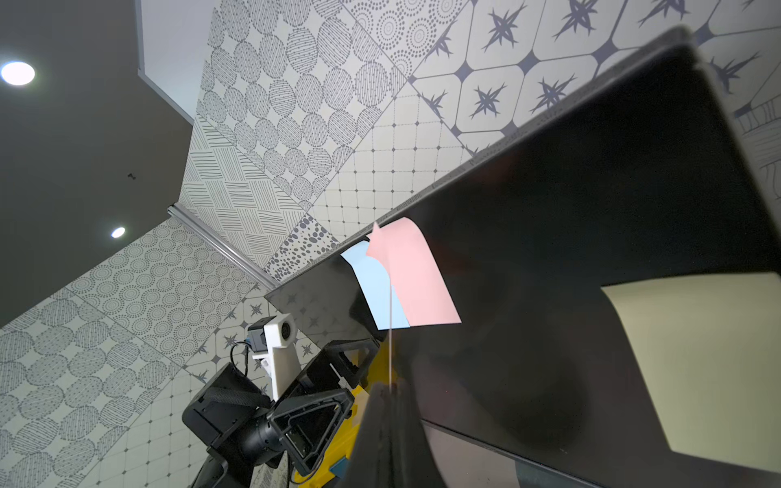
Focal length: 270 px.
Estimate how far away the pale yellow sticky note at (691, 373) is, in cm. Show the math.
Physical size ≈ 7.8 cm
Edge pixels: (691, 276), (691, 455)
Apparent size = 455 − 276 = 179 px
Depth = focal length × physical size / apparent size = 270 × 7.8 / 179 = 11.8 cm
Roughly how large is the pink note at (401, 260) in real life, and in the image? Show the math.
Physical size ≈ 8.8 cm
Edge pixels: (386, 225), (430, 324)
Apparent size = √((430 − 386)² + (324 − 225)²) = 108 px
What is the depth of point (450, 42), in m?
0.403
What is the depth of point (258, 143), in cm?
64.6
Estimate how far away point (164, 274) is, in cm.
82.8
